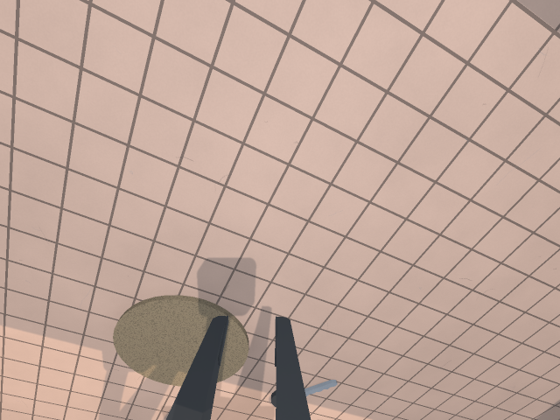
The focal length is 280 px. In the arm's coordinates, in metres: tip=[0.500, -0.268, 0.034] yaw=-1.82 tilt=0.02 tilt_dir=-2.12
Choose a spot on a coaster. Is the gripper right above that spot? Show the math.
Coaster: pixel (175, 338)
Spot straight below the gripper: (257, 257)
Offset right in the picture ≈ -0.059 m
Offset up in the picture ≈ -0.069 m
Picture right, in the arm's axes = (cos(yaw), sin(yaw)) = (cos(-1.82), sin(-1.82)) = (-0.247, -0.969)
Picture up, in the arm's axes = (-sin(yaw), cos(yaw)) = (0.969, -0.247)
Move = offset right × picture right + offset up × picture up = -0.059 × (-0.247, -0.969) + (-0.069) × (0.969, -0.247) = (-0.052, 0.074) m
Goal = tip + move = (0.500, -0.268) + (-0.052, 0.074) = (0.448, -0.194) m
Length of the move = √((-0.052)² + 0.074²) = 0.090 m
Lined up (within 0.02 m)? 0.090 ≥ 0.02, so no
